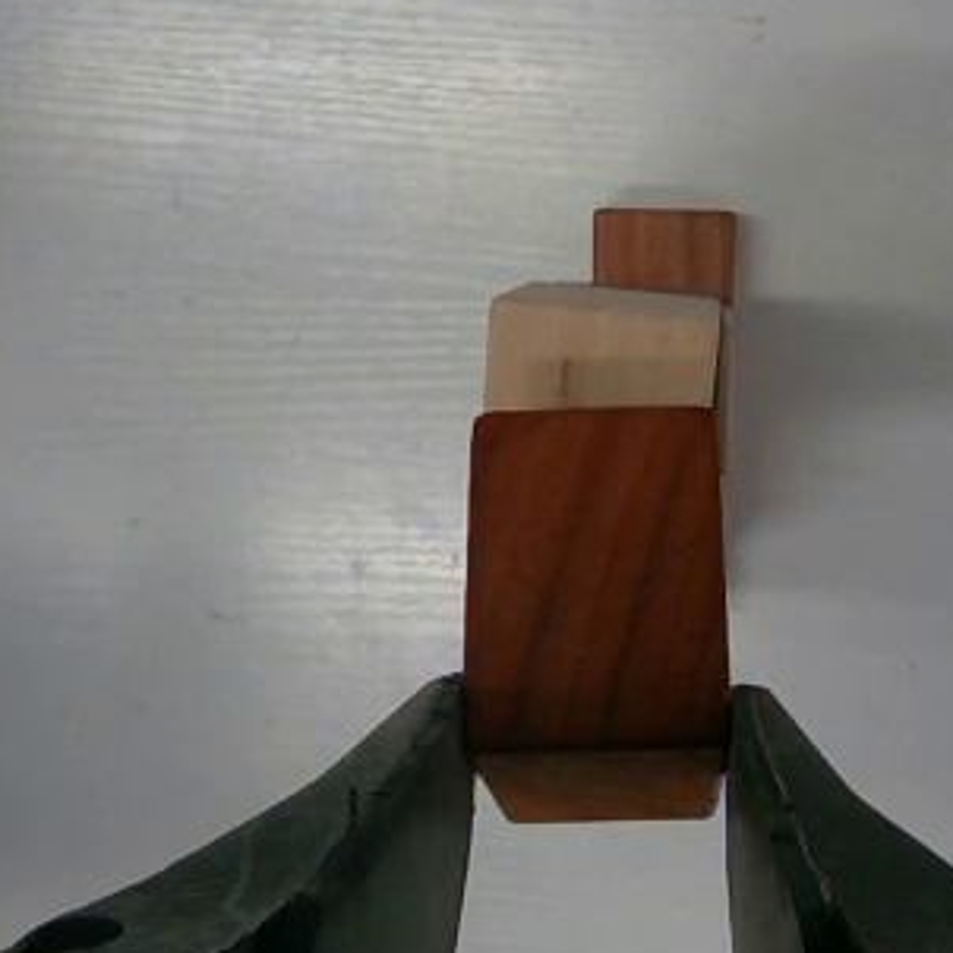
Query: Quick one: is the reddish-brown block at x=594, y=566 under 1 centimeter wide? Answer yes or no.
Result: no
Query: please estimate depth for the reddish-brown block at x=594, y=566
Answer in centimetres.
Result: approximately 14.3 centimeters
